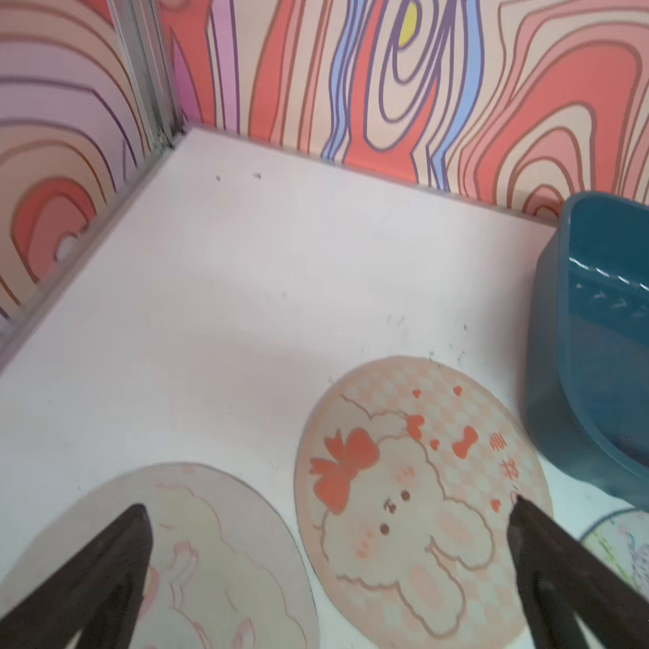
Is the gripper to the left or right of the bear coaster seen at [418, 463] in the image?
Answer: left
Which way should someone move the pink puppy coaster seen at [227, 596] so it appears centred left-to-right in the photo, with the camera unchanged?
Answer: right
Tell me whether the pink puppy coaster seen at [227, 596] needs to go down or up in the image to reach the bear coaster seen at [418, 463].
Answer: up
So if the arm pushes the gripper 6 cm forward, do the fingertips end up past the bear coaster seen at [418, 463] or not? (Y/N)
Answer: N
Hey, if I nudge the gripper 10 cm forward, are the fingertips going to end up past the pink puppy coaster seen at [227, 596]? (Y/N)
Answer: Y
